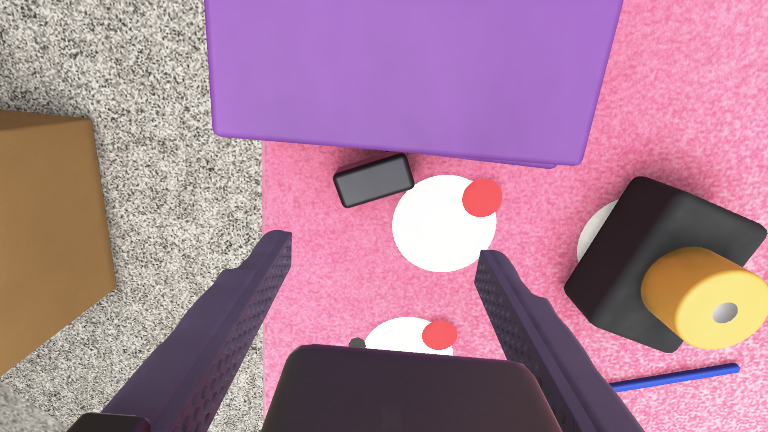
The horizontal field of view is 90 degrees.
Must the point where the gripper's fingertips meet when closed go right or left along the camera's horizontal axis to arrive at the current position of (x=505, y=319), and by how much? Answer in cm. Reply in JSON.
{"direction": "right", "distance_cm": 4.0}

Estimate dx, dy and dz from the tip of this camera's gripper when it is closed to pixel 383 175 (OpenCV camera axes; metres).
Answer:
(-0.001, -0.049, 0.122)

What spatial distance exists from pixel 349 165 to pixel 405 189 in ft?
0.162

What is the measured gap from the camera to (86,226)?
1.049m

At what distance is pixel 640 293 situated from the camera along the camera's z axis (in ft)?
0.947

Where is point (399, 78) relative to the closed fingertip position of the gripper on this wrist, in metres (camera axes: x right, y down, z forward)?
(0.007, -0.080, 0.005)

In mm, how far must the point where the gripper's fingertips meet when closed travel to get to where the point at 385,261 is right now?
181

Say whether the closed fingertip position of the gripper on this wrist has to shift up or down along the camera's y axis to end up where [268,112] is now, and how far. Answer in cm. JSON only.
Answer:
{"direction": "up", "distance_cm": 6.6}

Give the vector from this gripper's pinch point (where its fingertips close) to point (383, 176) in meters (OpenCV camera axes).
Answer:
(-0.001, -0.048, 0.122)

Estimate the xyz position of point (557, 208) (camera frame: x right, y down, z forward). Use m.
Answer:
(0.149, -0.006, 0.330)

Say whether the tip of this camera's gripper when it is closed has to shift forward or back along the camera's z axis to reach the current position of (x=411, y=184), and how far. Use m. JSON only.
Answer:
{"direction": "forward", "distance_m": 0.125}

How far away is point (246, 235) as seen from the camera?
1149mm

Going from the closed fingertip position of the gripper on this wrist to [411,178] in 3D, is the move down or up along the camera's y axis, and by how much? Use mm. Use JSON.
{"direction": "up", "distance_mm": 47}

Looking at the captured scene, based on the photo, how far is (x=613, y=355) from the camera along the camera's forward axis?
0.380 m

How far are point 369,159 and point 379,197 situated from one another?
0.032m

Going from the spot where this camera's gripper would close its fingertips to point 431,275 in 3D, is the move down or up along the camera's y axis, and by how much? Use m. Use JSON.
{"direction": "down", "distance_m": 0.036}

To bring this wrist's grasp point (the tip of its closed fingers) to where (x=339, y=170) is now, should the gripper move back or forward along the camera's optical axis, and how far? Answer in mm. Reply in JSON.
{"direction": "forward", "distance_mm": 131}

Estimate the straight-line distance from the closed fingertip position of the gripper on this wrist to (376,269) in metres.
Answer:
0.184

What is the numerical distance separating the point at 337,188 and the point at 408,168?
2.21 inches

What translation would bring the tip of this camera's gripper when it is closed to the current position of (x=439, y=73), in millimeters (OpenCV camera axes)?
(24, -82, 5)
